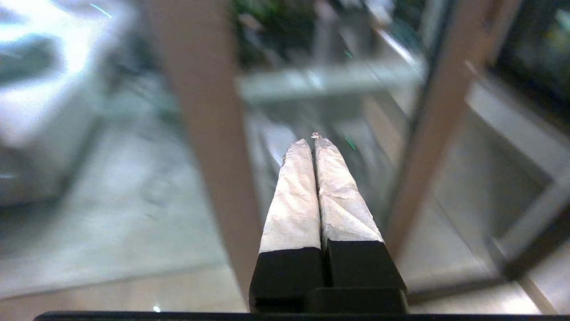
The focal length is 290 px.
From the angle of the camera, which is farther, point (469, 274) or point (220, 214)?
point (469, 274)

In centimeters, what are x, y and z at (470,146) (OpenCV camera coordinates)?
(112.1, -10.7, 174.0)

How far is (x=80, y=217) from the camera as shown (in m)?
1.454

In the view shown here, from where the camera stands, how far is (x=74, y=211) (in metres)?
1.464

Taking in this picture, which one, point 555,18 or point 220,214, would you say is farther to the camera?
point 555,18

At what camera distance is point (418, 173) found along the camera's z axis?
2.007 ft

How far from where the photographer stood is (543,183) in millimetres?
1516

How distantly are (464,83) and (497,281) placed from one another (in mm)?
1076

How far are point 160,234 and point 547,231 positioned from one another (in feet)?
5.107

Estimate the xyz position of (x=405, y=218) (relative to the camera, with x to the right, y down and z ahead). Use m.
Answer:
(0.299, 0.135, 0.719)

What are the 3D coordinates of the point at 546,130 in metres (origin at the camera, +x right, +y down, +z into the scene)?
(1.326, -0.168, 1.452)

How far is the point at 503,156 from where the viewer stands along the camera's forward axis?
1.662 metres

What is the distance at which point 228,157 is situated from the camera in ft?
1.413

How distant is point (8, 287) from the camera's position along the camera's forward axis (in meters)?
1.269

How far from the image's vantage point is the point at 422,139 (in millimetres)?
547

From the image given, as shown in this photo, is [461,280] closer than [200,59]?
No

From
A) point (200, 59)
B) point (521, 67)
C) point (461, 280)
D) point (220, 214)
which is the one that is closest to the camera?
point (200, 59)

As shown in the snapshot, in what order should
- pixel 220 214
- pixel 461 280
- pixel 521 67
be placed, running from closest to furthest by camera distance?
pixel 220 214 → pixel 461 280 → pixel 521 67

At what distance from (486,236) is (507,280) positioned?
0.818 feet

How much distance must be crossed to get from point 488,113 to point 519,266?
3.531ft

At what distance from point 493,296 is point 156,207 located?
1.531 meters

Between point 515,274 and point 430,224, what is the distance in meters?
0.377

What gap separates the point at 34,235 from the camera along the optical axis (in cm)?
139.5
